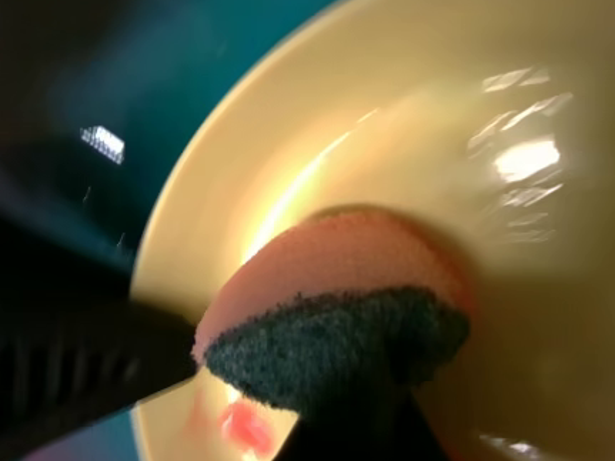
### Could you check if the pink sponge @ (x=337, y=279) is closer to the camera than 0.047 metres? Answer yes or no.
no

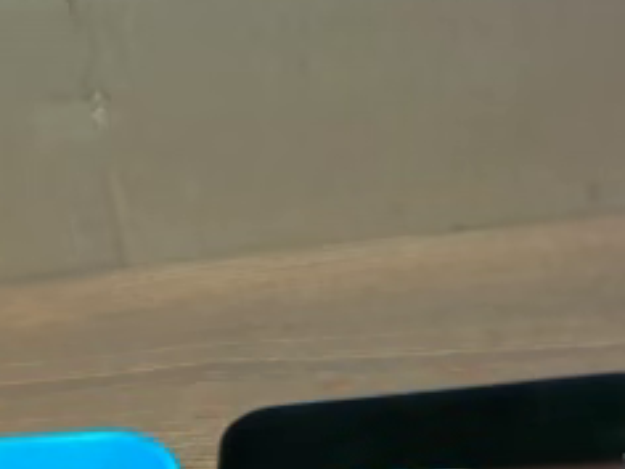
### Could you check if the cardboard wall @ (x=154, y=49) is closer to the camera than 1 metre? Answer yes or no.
yes

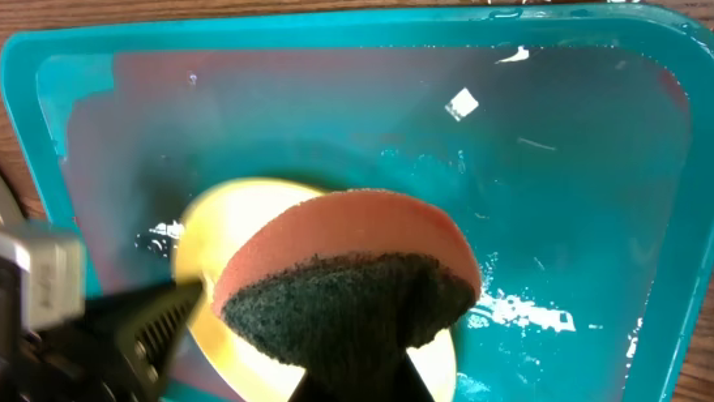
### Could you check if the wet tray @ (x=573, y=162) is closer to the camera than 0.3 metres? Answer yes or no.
yes

